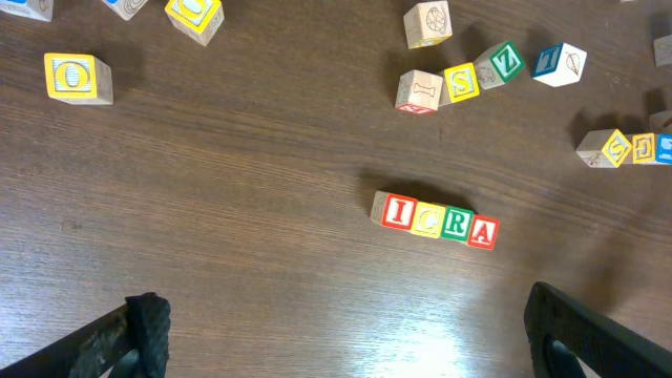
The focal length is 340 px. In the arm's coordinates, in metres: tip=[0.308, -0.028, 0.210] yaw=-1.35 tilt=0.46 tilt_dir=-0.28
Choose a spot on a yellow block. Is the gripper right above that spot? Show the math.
Yellow block: pixel (431, 213)
Spot straight below the gripper: (279, 212)
Gap right in the image ≈ 0.136 m
Gap up in the image ≈ 0.000 m
Image right, in the arm's axes = (cos(yaw), sin(yaw)) = (cos(-1.35), sin(-1.35)) = (0.219, -0.976)
Image up, in the arm's axes = (-sin(yaw), cos(yaw)) = (0.976, 0.219)
Move = gap right × image right + gap up × image up = 0.136 × (0.219, -0.976) + 0.000 × (0.976, 0.219) = (0.030, -0.133) m
Goal = tip + move = (0.308, -0.028) + (0.030, -0.133) = (0.338, -0.161) m
Distance to move = √(0.030² + (-0.133)²) = 0.136 m
Lined up (within 0.02 m)? 0.136 ≥ 0.02, so no
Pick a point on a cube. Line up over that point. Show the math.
Cube: pixel (194, 15)
Spot straight below the gripper: (279, 212)
Gap right in the image ≈ -0.065 m
Gap up in the image ≈ 0.154 m
Image right, in the arm's axes = (cos(yaw), sin(yaw)) = (cos(-1.35), sin(-1.35)) = (0.219, -0.976)
Image up, in the arm's axes = (-sin(yaw), cos(yaw)) = (0.976, 0.219)
Move = gap right × image right + gap up × image up = -0.065 × (0.219, -0.976) + 0.154 × (0.976, 0.219) = (0.136, 0.097) m
Goal = tip + move = (0.308, -0.028) + (0.136, 0.097) = (0.444, 0.069) m
Distance to move = √(0.136² + 0.097²) = 0.167 m
Lined up before the move (within 0.02 m)? 0.167 ≥ 0.02, so no
